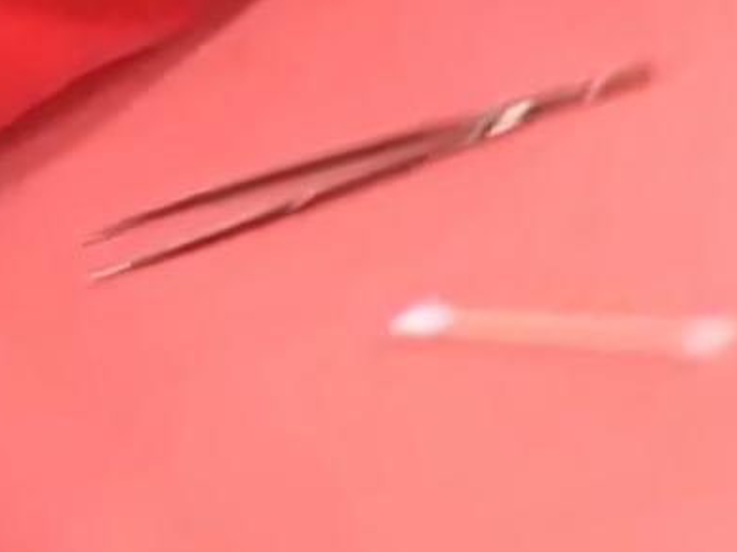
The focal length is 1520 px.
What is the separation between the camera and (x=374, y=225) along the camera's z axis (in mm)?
337

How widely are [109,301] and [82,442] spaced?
0.032 meters

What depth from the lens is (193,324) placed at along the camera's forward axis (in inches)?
13.18

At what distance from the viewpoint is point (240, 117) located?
0.347 meters

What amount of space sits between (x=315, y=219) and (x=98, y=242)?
0.049 metres

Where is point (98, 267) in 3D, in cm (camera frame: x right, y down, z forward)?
(-6.0, -0.2, 33.7)

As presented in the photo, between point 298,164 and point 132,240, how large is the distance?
41mm

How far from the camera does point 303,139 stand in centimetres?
34.6

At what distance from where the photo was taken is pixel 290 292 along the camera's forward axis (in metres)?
0.336

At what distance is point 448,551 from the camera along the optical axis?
0.323 metres

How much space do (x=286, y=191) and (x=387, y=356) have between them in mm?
44

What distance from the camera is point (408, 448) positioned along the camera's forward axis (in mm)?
327

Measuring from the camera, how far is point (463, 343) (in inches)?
13.03

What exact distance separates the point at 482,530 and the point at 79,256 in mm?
107

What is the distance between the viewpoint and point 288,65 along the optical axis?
35.0 cm

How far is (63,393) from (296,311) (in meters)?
0.054

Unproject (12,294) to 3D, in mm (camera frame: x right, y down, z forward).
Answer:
(-79, 4, 332)

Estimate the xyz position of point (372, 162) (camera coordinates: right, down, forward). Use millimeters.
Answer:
(1, -25, 343)
